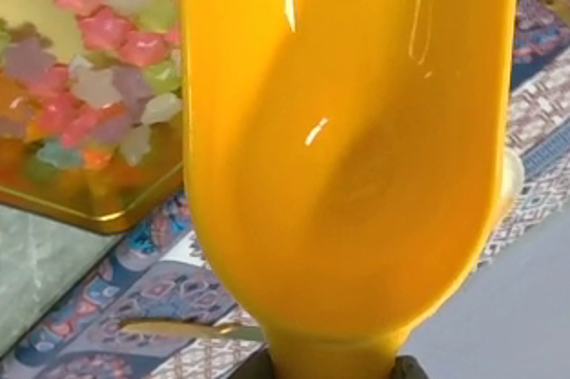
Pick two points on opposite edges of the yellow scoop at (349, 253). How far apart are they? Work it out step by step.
True span ~ 4.7 cm
Edges: (206, 253), (478, 253)
Span in pixels = 478 - 206 = 272 px
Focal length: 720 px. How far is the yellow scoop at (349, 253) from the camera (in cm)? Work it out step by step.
Distance from the camera = focal length * true span / span in pixels = 720 * 4.7 / 272 = 12.4 cm
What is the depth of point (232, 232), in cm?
12.6
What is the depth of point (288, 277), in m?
0.12
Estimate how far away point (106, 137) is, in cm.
34.8
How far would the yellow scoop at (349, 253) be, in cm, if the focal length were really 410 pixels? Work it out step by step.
Distance from the camera = focal length * true span / span in pixels = 410 * 4.7 / 272 = 7.1 cm
